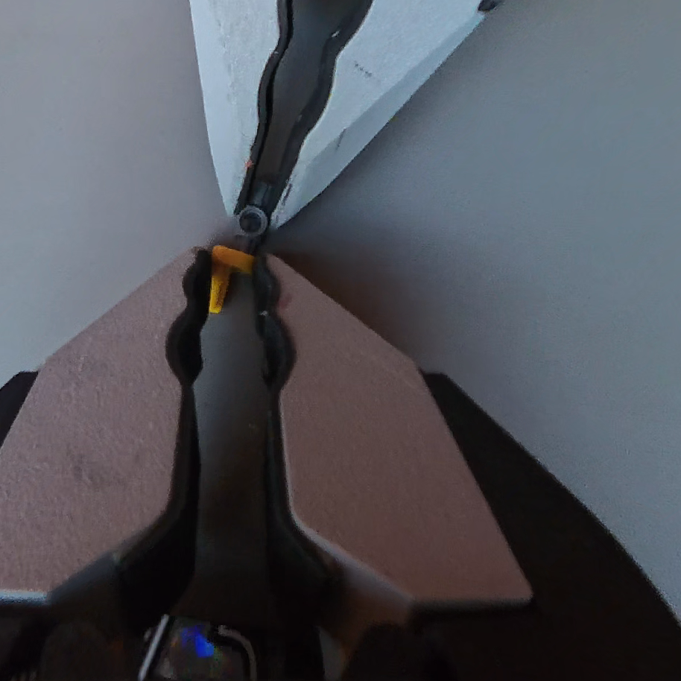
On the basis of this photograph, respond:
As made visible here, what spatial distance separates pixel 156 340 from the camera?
0.10 metres

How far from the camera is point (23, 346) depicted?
0.447 feet

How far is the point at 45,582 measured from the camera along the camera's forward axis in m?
0.06

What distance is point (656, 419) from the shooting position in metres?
0.17

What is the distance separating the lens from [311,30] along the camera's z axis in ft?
0.55

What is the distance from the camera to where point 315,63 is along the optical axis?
167 mm

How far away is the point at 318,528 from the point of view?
0.238 ft
